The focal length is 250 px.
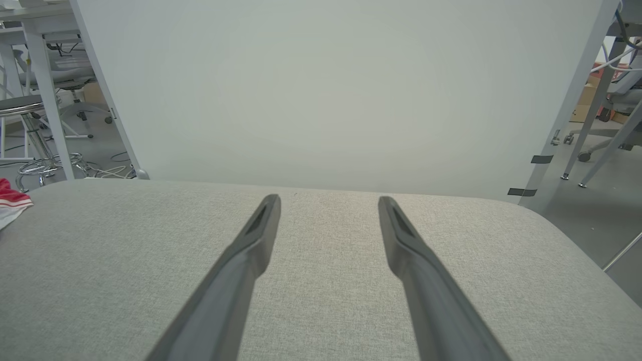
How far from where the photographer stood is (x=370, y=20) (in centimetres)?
49.5

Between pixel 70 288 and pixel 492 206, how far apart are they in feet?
2.091

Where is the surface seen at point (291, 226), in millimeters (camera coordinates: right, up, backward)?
(-44, -71, -371)

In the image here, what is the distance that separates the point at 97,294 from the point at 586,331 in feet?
1.725

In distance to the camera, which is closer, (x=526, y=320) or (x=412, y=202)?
(x=526, y=320)

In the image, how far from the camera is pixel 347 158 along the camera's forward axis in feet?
2.166

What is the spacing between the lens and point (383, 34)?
50.4 centimetres

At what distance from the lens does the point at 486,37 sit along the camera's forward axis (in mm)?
471

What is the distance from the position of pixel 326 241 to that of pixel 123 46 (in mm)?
741

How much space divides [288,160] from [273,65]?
0.813 ft

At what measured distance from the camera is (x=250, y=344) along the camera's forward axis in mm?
224

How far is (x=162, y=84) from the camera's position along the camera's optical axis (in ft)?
2.158

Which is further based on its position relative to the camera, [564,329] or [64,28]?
[64,28]

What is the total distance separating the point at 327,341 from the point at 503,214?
1.229ft

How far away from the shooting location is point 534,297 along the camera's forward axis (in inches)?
10.60

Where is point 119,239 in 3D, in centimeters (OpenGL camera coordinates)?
(-28.9, -8.6, -34.4)

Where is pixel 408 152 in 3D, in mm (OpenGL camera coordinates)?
(222, 68, -621)

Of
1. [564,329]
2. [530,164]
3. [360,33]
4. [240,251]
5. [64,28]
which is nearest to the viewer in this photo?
[240,251]

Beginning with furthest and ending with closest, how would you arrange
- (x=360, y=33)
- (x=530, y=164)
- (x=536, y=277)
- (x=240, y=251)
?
1. (x=530, y=164)
2. (x=360, y=33)
3. (x=536, y=277)
4. (x=240, y=251)

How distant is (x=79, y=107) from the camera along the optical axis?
2191mm

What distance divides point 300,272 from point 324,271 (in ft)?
0.095

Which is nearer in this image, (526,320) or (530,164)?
(526,320)

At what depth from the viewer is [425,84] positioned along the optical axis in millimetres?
537
